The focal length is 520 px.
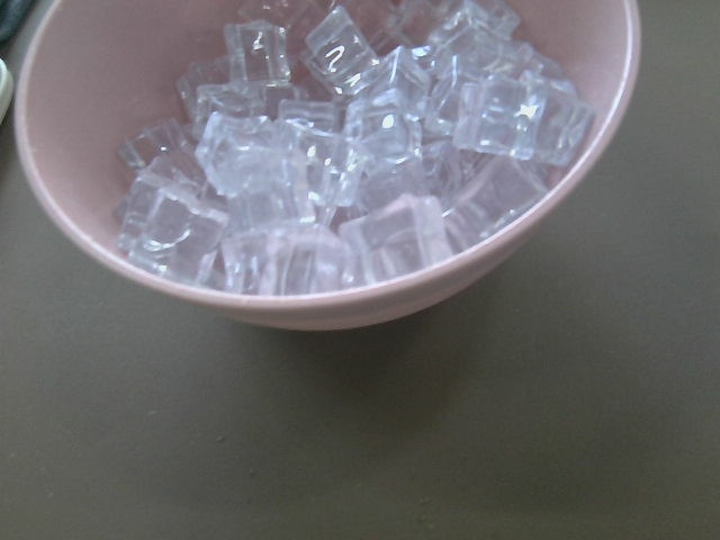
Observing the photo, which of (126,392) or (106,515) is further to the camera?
(126,392)

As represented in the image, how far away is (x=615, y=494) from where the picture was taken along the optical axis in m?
0.191

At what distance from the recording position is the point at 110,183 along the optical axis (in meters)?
0.184

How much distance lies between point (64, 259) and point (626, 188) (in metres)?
0.274

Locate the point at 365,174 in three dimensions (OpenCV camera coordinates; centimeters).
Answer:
(0.2, -3.5, 18.6)

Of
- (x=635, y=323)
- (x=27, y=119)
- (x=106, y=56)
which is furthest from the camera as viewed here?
(x=635, y=323)

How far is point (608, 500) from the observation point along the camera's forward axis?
0.191 metres

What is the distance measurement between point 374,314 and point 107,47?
0.143m

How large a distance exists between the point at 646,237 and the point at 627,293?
28 millimetres

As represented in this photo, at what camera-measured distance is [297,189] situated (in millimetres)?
180

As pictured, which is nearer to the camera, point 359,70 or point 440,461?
point 440,461

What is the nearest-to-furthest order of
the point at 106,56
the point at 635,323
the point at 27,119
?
1. the point at 27,119
2. the point at 106,56
3. the point at 635,323

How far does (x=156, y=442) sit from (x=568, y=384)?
6.76 inches

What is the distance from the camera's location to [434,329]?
22.5 cm

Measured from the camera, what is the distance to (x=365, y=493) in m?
0.202

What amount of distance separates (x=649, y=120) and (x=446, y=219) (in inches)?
5.89

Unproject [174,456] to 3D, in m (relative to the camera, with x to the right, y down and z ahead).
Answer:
(-0.077, 0.076, 0.218)

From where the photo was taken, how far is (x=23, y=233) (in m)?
0.274

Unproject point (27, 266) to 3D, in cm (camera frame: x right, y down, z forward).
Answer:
(-16.9, -0.4, 26.5)

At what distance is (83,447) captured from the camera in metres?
0.224

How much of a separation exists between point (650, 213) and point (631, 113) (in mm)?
57

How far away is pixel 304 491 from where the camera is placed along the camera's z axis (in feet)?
0.675

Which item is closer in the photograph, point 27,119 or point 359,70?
point 27,119
